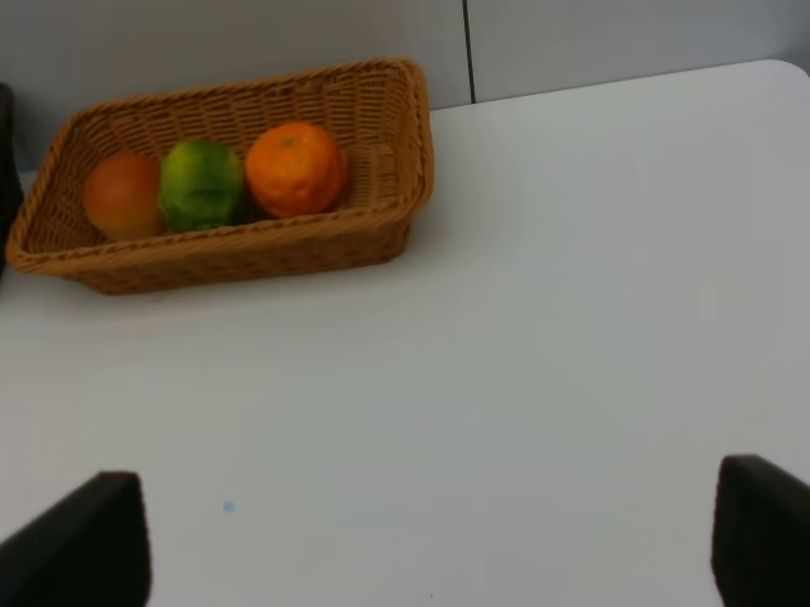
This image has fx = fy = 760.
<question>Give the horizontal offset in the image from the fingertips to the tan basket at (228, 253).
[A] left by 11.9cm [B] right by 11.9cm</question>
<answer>A</answer>
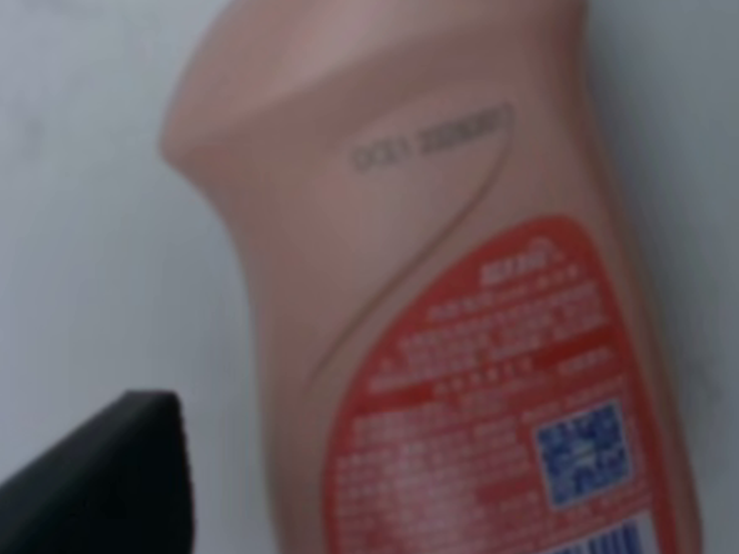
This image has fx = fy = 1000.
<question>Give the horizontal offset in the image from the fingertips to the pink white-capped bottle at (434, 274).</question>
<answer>left by 1.3cm</answer>
